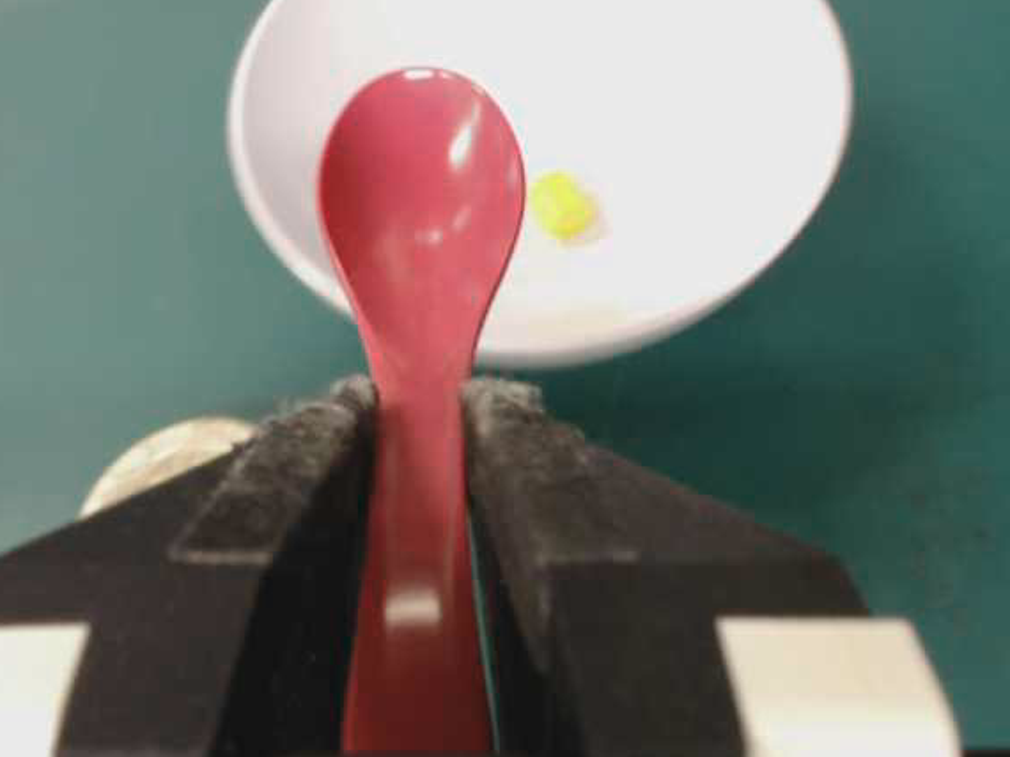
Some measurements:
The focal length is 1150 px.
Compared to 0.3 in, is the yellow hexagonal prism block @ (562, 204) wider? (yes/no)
yes
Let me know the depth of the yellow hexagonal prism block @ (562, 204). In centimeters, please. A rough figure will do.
33
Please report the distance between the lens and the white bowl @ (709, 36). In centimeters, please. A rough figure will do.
33
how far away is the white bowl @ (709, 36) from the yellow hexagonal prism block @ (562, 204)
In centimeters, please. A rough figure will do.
7
